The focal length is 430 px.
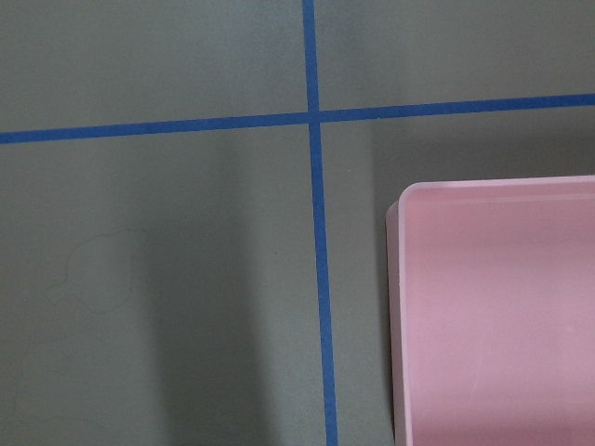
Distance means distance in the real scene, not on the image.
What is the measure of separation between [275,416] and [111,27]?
0.37 metres

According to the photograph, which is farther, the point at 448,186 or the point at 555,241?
the point at 555,241

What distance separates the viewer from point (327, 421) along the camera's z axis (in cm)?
37.7

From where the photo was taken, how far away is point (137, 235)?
0.38 meters

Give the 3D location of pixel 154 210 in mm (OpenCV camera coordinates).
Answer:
(-127, -10, 381)

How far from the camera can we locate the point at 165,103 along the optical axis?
1.246 ft

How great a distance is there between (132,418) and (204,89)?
29.9 centimetres

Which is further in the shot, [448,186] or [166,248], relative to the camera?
[166,248]

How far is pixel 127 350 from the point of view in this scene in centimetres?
38.2

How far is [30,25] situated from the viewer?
0.38 metres

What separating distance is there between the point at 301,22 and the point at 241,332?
0.28m

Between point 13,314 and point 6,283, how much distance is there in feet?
0.09

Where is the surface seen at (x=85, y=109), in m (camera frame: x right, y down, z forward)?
(-0.189, -0.100, 0.382)

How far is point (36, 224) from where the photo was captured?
384mm

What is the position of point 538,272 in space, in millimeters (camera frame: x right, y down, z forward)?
(205, 44, 367)

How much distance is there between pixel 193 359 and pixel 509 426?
0.918 ft

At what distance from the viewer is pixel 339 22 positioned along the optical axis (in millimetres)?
375

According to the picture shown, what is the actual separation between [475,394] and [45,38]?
1.612ft

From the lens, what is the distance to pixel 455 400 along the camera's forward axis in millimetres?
370

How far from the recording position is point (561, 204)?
1.201 ft
